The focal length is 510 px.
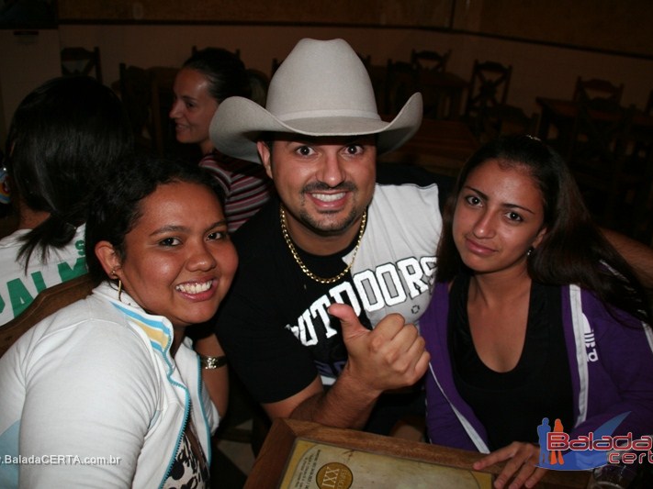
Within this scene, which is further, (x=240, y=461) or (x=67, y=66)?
(x=67, y=66)

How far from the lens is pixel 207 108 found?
303cm

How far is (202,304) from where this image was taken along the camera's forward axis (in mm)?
1382

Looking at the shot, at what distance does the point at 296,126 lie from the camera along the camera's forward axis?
5.59 feet

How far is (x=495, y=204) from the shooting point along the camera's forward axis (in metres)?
1.65

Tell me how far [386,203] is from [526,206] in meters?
0.55

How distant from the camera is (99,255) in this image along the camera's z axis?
1351mm

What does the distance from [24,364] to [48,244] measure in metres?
0.60

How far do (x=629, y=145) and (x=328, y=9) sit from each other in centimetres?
515

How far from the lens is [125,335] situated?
117 centimetres

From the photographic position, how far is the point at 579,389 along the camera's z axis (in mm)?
1637

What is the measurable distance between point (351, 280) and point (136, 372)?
929 mm

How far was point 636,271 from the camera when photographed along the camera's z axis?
1.84 m

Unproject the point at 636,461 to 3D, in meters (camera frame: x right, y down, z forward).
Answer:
(0.87, 0.61, 1.43)

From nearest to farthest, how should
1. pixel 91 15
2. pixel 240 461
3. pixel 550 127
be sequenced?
1. pixel 240 461
2. pixel 91 15
3. pixel 550 127

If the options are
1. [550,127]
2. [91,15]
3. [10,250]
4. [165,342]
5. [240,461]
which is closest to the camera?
[165,342]

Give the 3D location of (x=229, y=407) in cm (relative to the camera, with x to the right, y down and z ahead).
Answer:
(-59, 99, 307)

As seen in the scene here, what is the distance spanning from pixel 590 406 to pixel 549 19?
7740mm

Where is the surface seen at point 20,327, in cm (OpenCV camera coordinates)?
(-78, 21, 129)

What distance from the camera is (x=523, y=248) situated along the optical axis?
1.68m

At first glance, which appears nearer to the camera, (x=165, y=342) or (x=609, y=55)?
(x=165, y=342)

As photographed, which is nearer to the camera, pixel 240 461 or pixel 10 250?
pixel 10 250

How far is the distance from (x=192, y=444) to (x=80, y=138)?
1.09 m
